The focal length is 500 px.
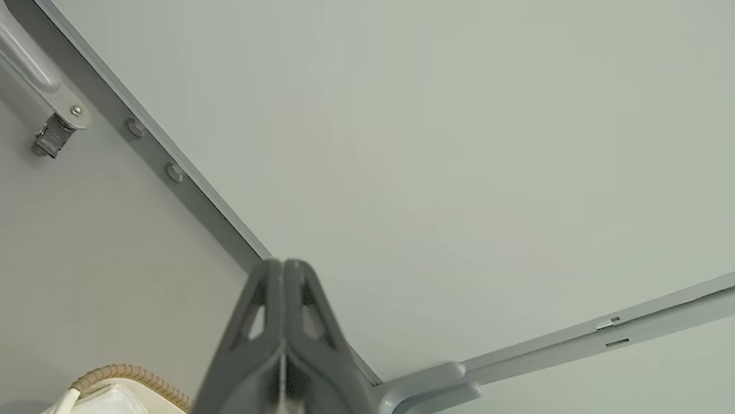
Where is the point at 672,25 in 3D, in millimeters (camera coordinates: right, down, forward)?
(330, -199, 628)

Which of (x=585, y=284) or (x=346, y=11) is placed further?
(x=585, y=284)

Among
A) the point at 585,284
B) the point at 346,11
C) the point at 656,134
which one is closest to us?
the point at 346,11

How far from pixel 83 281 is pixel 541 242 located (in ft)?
2.113

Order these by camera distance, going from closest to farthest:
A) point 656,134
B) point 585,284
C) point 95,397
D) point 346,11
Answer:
1. point 95,397
2. point 346,11
3. point 656,134
4. point 585,284

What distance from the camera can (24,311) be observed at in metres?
0.475

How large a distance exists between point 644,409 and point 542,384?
0.190 meters

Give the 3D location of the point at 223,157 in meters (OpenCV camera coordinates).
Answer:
(-0.214, -0.076, 0.732)

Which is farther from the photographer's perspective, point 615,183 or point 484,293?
point 484,293

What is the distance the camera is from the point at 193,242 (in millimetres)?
779

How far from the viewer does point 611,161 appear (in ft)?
2.373

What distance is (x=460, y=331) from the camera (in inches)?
35.21

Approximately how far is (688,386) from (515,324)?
0.331 meters

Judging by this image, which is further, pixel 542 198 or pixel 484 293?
pixel 484 293

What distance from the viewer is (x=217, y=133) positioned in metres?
0.710

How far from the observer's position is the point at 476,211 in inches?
30.25

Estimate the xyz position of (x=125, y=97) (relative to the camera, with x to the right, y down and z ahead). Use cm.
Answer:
(-34.8, -16.2, 68.6)

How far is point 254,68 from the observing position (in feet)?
2.168

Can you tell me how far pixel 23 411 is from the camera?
0.426m

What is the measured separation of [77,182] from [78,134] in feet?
0.279

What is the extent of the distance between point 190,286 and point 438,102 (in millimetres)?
440

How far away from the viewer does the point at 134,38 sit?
64.1 cm

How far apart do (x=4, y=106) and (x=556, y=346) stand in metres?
0.928
